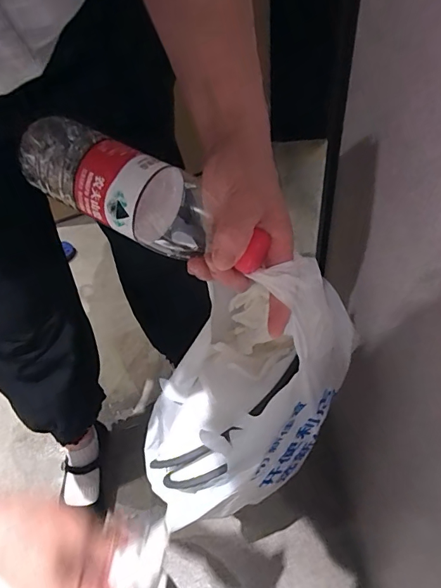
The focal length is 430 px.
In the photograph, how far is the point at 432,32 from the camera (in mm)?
309

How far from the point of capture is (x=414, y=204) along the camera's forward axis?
37.3 centimetres

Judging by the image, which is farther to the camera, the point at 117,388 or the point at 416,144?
the point at 117,388

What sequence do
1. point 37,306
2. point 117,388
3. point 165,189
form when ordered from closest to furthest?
point 165,189
point 37,306
point 117,388

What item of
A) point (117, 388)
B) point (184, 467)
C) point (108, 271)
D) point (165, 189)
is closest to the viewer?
point (165, 189)

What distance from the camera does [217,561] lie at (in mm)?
739

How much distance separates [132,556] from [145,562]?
11 millimetres

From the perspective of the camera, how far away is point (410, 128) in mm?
366

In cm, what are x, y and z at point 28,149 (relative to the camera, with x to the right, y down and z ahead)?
(-15.0, -11.2, 33.3)

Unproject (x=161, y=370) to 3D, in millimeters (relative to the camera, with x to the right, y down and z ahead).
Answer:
(-138, 181, 1007)

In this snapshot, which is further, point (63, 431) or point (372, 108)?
point (63, 431)

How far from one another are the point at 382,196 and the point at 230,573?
0.660m

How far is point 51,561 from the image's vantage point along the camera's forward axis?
26.0 cm

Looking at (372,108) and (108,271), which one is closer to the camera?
(372,108)

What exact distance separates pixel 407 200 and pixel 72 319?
511mm

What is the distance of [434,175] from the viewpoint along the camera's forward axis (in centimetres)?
33.1

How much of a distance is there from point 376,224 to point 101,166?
313 mm

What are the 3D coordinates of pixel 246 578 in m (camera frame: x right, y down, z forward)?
(0.043, 0.481, 0.723)

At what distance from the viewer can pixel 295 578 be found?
71.1 centimetres

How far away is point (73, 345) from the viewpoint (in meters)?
0.668

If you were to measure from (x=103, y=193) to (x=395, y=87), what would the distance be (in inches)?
11.02

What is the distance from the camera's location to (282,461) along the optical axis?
18.35 inches

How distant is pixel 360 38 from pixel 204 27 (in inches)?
10.36
